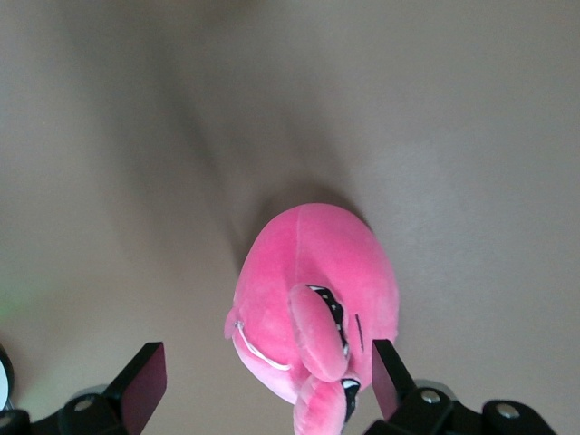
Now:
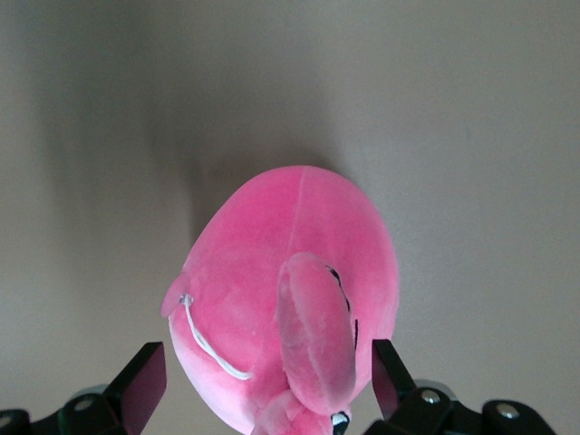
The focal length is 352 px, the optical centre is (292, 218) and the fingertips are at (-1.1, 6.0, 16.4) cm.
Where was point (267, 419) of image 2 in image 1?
[303, 391]
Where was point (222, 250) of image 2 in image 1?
[254, 286]
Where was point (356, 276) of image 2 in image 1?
[349, 285]
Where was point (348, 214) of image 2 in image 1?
[336, 241]
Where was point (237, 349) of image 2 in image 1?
[277, 351]
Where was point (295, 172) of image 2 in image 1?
[293, 217]
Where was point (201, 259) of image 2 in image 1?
[243, 295]
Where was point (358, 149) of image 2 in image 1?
[363, 171]
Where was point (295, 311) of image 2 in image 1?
[296, 324]
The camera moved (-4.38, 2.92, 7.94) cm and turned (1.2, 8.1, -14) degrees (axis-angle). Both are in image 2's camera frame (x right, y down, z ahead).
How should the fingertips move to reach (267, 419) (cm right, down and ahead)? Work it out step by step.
In image 1: (303, 391)
Lens distortion: small
With the camera's turn undone = (303, 391) rotated by (-1.2, -8.1, 14) degrees = (209, 394)
Shift in x = 209 - 267 = -58 px
Pixels from centre = 209 - 292 = -83 px
Depth = (focal length * move right - pixels from centre * move ahead) / shift = (352 * (-4.38) - (-83) * 7.94) / (-58) = (-1541.76 - (-659.02)) / (-58) = -882.74 / (-58) = 15.2 cm
Right of the camera = (x - centre x) * depth / focal length = (267 - 292) * 15.2 / 352 = -1.1 cm
Down from the camera = (y - centre y) * depth / focal length = (419 - 218) * 15.2 / 352 = 8.7 cm
Offset = (right, down, depth) - fingertips = (-1.1, 8.7, 15.2) - (-1.1, 6.0, 16.4) = (0.0, 2.7, -1.2) cm
Is that point where the fingertips would close? no
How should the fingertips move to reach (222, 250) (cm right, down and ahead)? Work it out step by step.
In image 1: (254, 286)
Lens distortion: small
With the camera's turn undone = (254, 286) rotated by (-1.2, -8.1, 14) degrees = (186, 278)
Shift in x = 186 - 222 = -36 px
Pixels from centre = 186 - 292 = -106 px
Depth = (focal length * move right - pixels from centre * move ahead) / shift = (352 * (-4.38) - (-106) * 7.94) / (-36) = (-1541.76 - (-841.64)) / (-36) = -700.12 / (-36) = 19.4 cm
Right of the camera = (x - centre x) * depth / focal length = (222 - 292) * 19.4 / 352 = -3.9 cm
Down from the camera = (y - centre y) * depth / focal length = (250 - 218) * 19.4 / 352 = 1.8 cm
Offset = (right, down, depth) - fingertips = (-3.9, 1.8, 19.4) - (-1.1, 6.0, 16.4) = (-2.8, -4.2, 3.0) cm
Is that point where the fingertips would close? no
